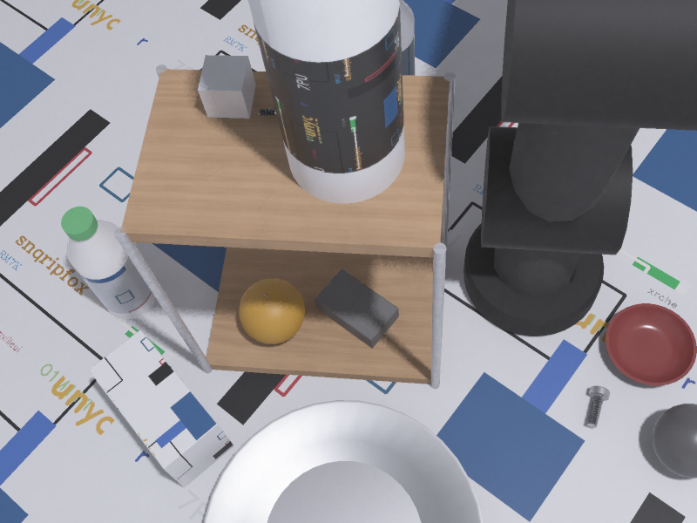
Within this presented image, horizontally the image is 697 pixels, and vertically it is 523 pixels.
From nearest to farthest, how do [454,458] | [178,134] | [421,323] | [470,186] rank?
[178,134], [454,458], [421,323], [470,186]

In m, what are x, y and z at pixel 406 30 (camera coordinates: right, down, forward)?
(0.061, -0.242, 0.891)

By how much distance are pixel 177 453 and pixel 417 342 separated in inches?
10.25

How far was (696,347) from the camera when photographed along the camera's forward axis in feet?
2.72

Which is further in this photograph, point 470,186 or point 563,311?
point 470,186

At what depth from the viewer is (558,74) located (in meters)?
0.46

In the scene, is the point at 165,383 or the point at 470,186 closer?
the point at 165,383

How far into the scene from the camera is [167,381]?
2.619 ft

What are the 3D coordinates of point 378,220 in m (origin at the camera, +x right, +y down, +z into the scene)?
(0.022, -0.029, 0.614)

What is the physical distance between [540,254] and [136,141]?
1.693ft

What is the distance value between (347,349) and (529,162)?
31.6 cm

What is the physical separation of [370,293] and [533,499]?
0.25 metres

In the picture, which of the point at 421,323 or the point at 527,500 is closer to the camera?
the point at 527,500

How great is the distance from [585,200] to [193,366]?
438mm

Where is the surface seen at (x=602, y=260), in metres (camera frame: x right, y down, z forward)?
(0.259, -0.001, 0.869)

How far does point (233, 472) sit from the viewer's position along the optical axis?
0.81 meters

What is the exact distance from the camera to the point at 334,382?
865mm

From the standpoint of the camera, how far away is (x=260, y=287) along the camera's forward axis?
2.755ft

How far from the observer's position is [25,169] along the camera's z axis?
1.02 meters

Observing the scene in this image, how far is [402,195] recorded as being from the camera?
0.62 metres

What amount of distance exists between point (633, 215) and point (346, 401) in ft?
1.23

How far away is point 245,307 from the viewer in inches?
32.94

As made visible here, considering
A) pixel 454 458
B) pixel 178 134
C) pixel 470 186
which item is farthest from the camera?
pixel 470 186
